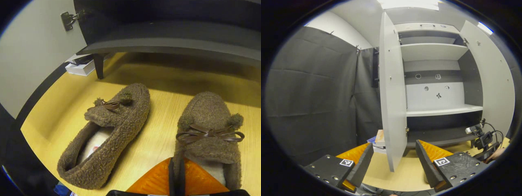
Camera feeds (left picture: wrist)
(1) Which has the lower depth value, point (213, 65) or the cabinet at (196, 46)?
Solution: The cabinet at (196, 46).
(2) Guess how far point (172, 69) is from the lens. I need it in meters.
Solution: About 0.305 meters.
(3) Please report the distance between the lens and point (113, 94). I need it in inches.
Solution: About 11.7 inches.
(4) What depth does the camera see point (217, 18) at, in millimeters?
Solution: About 243 millimeters.
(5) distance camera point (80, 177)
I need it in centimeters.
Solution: About 11.8 centimeters.
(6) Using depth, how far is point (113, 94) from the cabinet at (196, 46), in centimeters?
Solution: About 20.7 centimeters.
